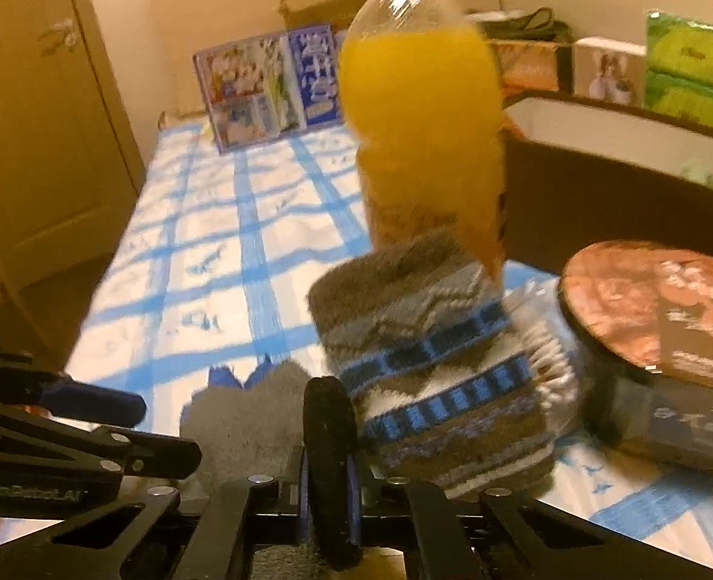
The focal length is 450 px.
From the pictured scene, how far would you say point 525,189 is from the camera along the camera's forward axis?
1.182 feet

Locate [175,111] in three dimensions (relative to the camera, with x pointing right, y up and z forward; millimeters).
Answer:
(-594, 621, 1389)

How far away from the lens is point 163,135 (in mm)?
1218

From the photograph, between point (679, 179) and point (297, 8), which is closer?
point (679, 179)

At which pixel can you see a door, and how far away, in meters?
[21, 109], 1.347 meters

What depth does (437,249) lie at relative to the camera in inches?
8.51

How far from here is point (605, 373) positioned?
0.672 ft

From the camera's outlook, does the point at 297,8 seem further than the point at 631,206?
Yes

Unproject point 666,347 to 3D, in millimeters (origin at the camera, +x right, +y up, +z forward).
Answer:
(147, -22, 180)

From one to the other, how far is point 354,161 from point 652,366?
595 mm

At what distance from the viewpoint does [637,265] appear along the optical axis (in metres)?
0.237

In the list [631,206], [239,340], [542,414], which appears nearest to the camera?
[542,414]

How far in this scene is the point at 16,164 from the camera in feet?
4.735

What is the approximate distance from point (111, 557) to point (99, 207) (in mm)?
1922

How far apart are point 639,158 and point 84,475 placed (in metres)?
0.603

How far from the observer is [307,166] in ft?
2.327

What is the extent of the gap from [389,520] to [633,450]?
0.212 metres

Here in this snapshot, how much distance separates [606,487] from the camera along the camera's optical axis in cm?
21.1
